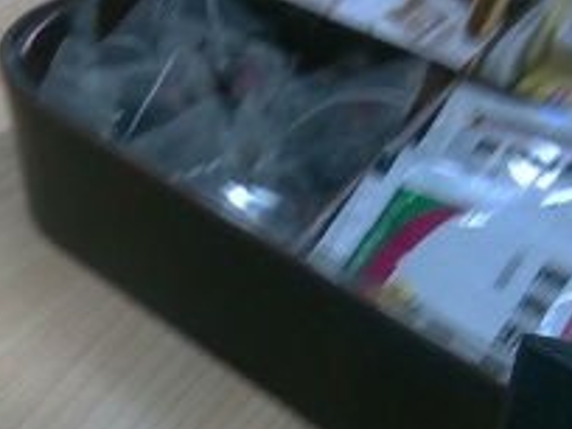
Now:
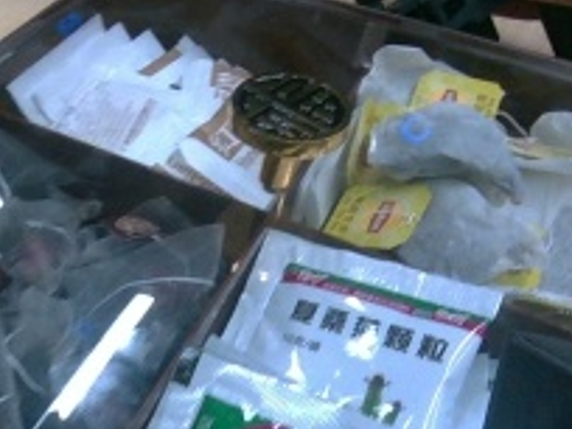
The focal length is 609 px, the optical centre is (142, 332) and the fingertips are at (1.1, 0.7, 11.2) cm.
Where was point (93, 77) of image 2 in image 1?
out of view
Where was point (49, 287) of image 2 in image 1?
[258, 104]
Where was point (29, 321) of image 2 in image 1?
[243, 122]
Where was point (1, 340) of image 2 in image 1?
[222, 130]
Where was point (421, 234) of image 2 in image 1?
out of view
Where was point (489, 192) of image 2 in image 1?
out of view
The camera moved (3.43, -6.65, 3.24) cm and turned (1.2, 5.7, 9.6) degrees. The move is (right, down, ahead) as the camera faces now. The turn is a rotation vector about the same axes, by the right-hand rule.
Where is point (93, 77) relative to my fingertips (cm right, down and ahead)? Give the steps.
In image 1: out of view, so can't triangulate
Estimated depth ≈ 26.7 cm
Right of the camera = (x - centre x) * depth / focal length = (93 - 142) * 26.7 / 609 = -2.1 cm
Down from the camera = (y - centre y) * depth / focal length = (77 - 332) * 26.7 / 609 = -11.2 cm
From the fingertips = (right, down, depth) - fingertips = (-2.1, -11.2, 26.7) - (1.1, 0.7, 11.2) = (-3.2, -11.9, 15.5) cm
Between the fingers? no
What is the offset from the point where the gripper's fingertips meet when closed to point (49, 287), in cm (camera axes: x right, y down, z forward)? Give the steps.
In image 1: (258, 104)
Lens distortion: small
Without the rotation = (258, 104) rotated by (-1.2, -5.7, -9.6) degrees = (158, 110)
Disparity in y = 110 - 287 = -177 px
Pixels from centre = 110 - 332 = -222 px
Depth = (focal length * move down - pixels from centre * move ahead) / disparity = (609 * (-6.65) - (-222) * 3.24) / (-177) = (-4049.85 - (-719.28)) / (-177) = -3330.57 / (-177) = 18.8 cm
Right of the camera = (x - centre x) * depth / focal length = (49 - 142) * 18.8 / 609 = -2.9 cm
Down from the camera = (y - centre y) * depth / focal length = (287 - 332) * 18.8 / 609 = -1.4 cm
From the fingertips = (right, down, depth) - fingertips = (-2.9, -1.4, 18.8) - (1.1, 0.7, 11.2) = (-4.0, -2.1, 7.6) cm
Between the fingers? no
